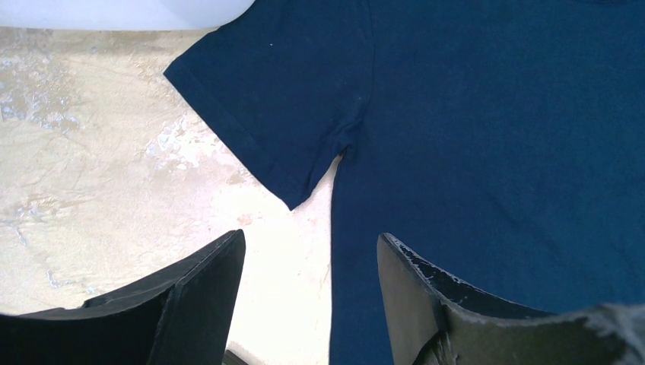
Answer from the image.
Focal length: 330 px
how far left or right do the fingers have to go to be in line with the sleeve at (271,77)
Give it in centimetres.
My estimate is 4.3cm left.

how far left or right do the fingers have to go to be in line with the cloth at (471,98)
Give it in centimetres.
My estimate is 13.9cm right.

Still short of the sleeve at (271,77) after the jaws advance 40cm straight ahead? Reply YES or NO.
NO

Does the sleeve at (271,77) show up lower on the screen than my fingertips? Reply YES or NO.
NO.

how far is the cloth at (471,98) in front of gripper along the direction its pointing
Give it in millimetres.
Approximately 176mm.

